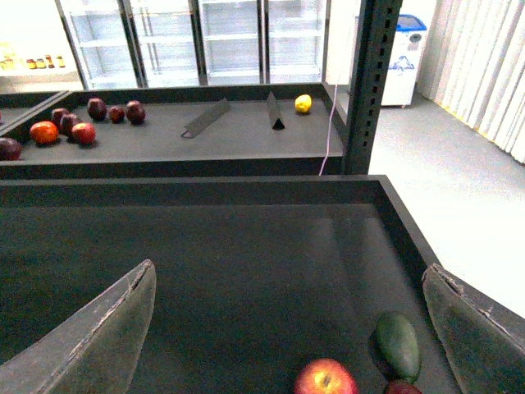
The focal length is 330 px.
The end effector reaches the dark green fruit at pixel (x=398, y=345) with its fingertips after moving 18.3 cm to the right, 33.6 cm down and 21.9 cm forward.
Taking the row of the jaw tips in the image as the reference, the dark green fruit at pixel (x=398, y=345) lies below it.
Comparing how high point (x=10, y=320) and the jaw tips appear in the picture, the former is lower.
